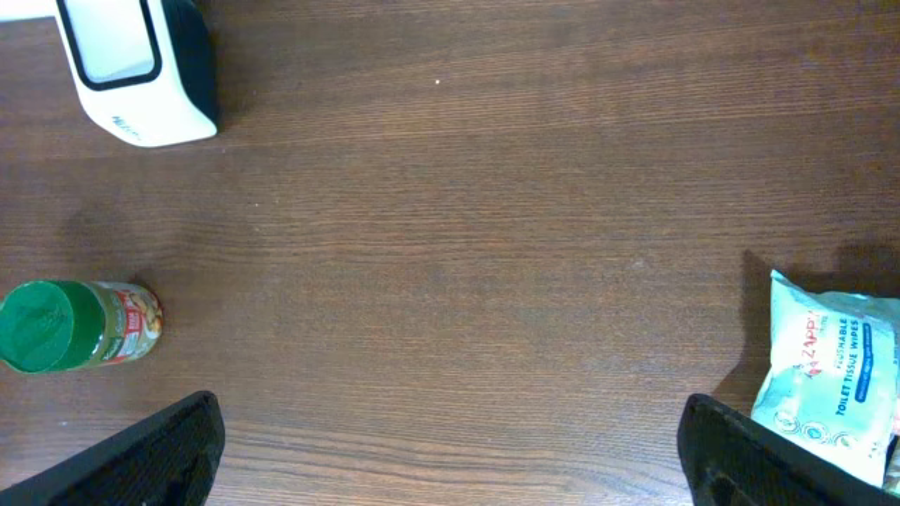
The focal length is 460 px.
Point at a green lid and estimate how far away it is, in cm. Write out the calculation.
Location: (51, 311)
Edge pixels: (52, 281), (52, 370)
Apparent size = 370 - 281 = 89 px
Real size ≈ 6.1 cm
Distance = focal length × real size / apparent size = 460 × 6.1 / 89 = 31.5 cm
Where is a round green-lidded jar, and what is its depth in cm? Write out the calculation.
Location: (76, 325)
Edge pixels: (81, 283), (81, 367)
Apparent size = 367 - 283 = 84 px
Real size ≈ 6.1 cm
Distance = focal length × real size / apparent size = 460 × 6.1 / 84 = 33.4 cm
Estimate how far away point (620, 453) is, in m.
0.327
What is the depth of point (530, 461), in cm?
33.5
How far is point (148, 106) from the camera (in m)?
0.358
